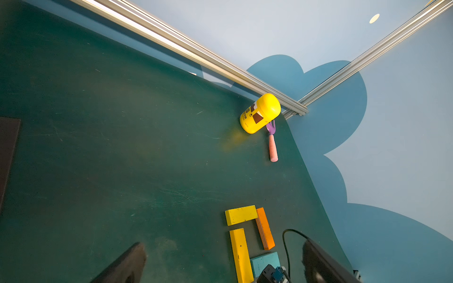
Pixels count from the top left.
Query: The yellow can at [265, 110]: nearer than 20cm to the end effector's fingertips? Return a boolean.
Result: False
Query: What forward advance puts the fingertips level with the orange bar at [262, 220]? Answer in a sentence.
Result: The axial distance from the jaws to the orange bar at [262, 220] is 20.0cm.
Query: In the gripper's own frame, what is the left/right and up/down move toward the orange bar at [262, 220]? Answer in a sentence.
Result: Aligning the claw with the orange bar at [262, 220] in the gripper's own frame takes 8.9cm to the right and 21.7cm down.
